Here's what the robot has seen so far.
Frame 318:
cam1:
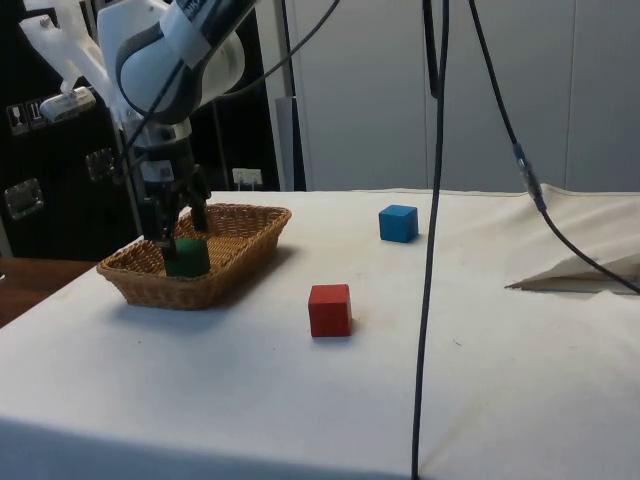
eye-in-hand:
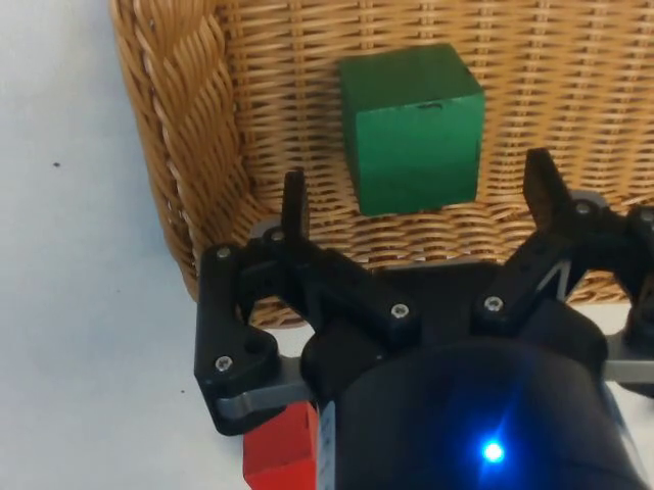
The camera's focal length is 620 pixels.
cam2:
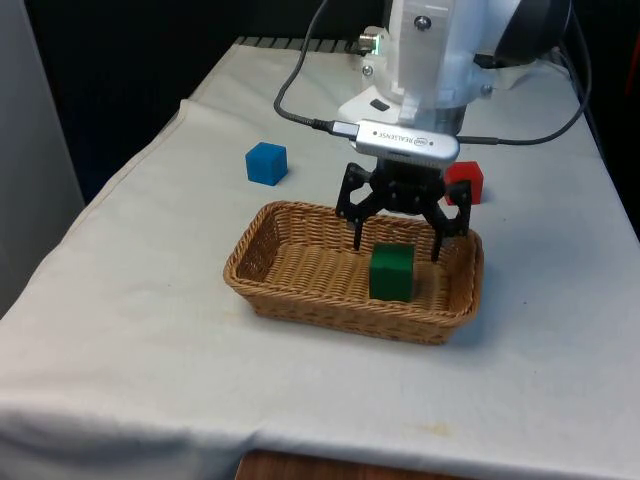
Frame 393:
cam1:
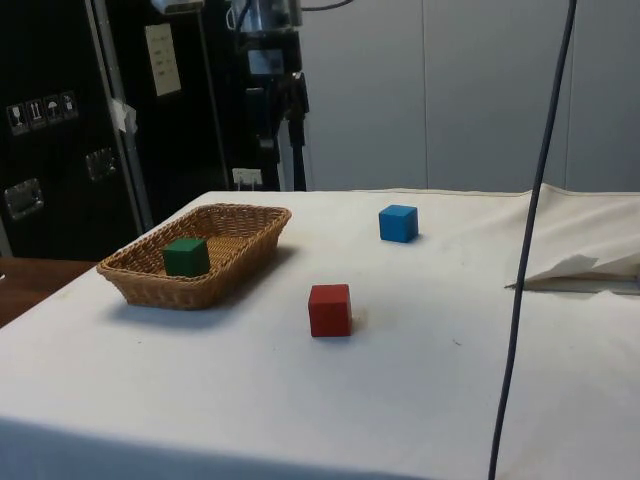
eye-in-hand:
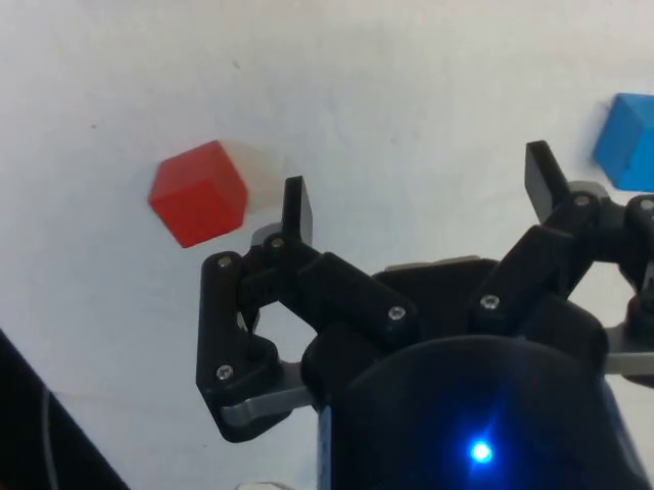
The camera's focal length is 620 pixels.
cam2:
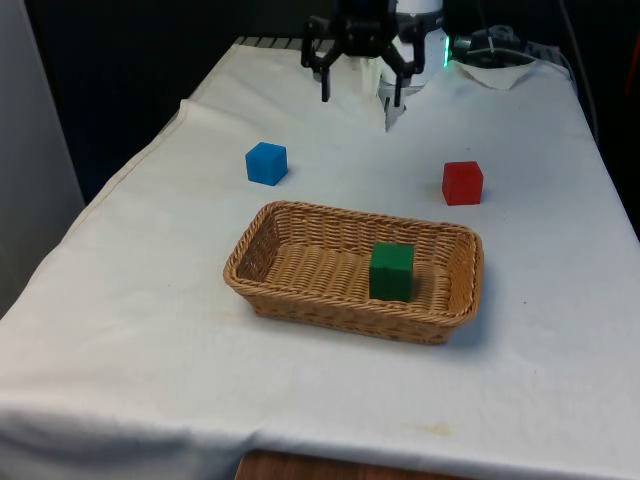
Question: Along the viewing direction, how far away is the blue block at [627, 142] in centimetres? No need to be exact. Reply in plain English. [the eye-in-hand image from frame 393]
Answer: The blue block at [627, 142] appears at a camera distance of 42 centimeters.

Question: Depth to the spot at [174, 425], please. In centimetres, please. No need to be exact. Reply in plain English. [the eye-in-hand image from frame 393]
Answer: The spot at [174, 425] sits 68 centimeters from the camera.

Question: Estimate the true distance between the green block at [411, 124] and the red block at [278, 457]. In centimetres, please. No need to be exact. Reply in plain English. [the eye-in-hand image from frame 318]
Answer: Straight-line distance, the green block at [411, 124] to the red block at [278, 457]: 27 centimeters.

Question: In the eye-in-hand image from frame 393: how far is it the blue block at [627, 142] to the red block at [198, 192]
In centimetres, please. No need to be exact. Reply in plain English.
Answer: In the real scene, the blue block at [627, 142] and the red block at [198, 192] are separated by 29 centimeters, point to point.

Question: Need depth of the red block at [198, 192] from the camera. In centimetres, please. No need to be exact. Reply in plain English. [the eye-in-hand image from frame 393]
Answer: From the lens, the red block at [198, 192] is about 42 centimeters away.

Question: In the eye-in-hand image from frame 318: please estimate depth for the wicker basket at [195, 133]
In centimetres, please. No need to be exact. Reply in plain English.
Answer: The camera is separated from the wicker basket at [195, 133] by 25 centimeters.

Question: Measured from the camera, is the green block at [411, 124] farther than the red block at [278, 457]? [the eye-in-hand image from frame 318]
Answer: no

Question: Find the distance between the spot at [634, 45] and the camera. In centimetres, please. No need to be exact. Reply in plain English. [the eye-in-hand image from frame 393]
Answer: Looking through the camera, the spot at [634, 45] is about 41 centimeters away.

